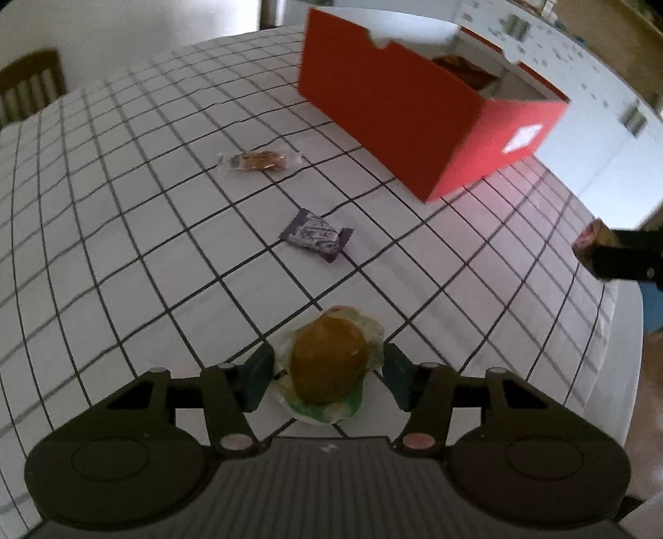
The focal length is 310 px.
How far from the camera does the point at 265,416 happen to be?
151 mm

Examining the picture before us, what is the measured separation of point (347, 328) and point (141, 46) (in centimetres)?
117.0

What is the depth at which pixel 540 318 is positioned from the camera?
0.213m

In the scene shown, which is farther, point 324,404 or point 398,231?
point 398,231

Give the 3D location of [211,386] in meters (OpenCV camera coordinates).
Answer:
(-0.035, 0.033, 0.085)

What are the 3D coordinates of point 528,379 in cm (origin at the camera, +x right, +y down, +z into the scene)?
(14.8, 7.6, 18.5)

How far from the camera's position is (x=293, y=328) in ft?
0.589

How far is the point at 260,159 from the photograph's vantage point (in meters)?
0.229

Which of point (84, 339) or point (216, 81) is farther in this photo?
point (216, 81)

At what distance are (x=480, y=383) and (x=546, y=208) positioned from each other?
31.3cm

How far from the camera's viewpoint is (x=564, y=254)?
26.0 cm

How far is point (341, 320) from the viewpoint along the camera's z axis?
152mm

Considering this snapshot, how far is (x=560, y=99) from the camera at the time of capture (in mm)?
275

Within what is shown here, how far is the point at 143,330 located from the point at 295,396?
0.100 metres

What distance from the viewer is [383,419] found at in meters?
0.160

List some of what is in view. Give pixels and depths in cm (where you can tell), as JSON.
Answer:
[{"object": "white grid-patterned tablecloth", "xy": [124, 249], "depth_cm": 18.4}, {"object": "clear-wrapped biscuit", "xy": [259, 161]}, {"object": "purple packet", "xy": [317, 234], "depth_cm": 20.7}, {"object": "clear wrapper", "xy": [330, 365]}]

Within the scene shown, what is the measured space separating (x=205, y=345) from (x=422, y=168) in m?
0.204

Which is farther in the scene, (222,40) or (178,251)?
(222,40)
